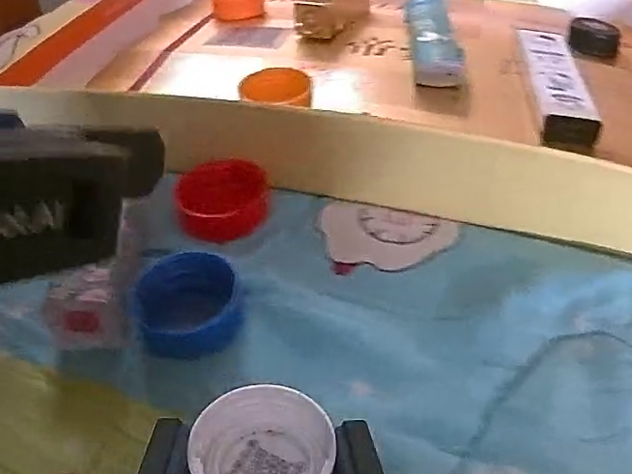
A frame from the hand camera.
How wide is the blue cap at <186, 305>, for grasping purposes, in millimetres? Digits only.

29

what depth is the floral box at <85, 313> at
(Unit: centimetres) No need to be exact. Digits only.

15

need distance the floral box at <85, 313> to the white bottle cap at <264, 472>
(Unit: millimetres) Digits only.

68

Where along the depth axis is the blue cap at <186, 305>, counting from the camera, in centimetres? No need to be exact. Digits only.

17

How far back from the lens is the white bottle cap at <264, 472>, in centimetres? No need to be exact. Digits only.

12

